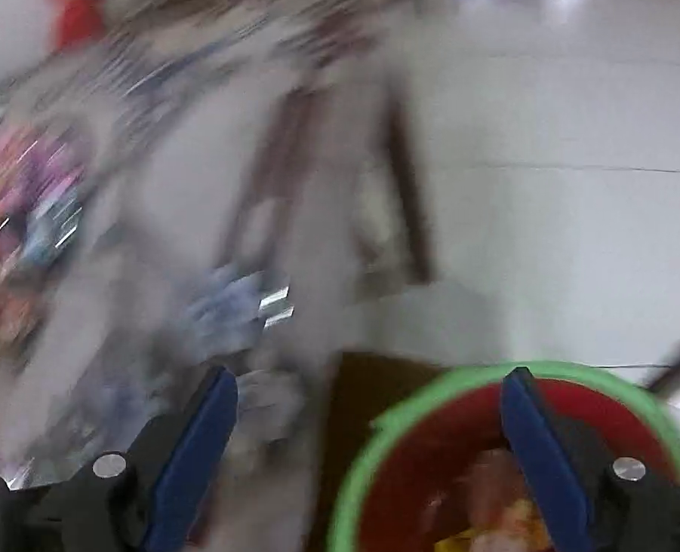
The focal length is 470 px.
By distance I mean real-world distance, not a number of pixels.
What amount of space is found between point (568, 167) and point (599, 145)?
149 mm

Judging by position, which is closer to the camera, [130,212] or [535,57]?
[130,212]

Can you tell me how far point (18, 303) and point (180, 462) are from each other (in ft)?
1.077

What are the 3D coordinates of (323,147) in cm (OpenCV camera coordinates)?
(-1.3, -9.8, 34.6)

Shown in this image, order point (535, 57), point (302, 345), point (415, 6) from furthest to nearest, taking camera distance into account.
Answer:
1. point (415, 6)
2. point (535, 57)
3. point (302, 345)

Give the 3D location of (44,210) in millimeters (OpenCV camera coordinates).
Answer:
(-257, -54, 341)

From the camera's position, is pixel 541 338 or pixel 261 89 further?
pixel 541 338

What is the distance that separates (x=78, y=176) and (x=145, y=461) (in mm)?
441

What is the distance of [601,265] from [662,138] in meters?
0.560

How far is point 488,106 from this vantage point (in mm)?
1374

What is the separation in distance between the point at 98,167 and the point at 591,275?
104.3 cm

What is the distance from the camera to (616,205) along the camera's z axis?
107.9 centimetres

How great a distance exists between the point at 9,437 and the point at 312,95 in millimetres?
381

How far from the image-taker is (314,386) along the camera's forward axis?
279mm

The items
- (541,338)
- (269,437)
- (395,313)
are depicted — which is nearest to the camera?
(269,437)

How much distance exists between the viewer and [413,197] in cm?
85.2

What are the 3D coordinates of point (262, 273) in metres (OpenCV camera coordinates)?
(-0.050, -0.002, 0.294)

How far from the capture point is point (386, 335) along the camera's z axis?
1074 millimetres

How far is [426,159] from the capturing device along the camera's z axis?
1315 mm

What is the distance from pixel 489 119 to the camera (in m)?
1.345

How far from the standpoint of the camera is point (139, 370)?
0.280 m

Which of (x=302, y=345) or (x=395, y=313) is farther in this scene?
(x=395, y=313)

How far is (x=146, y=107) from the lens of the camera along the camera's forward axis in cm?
45.2
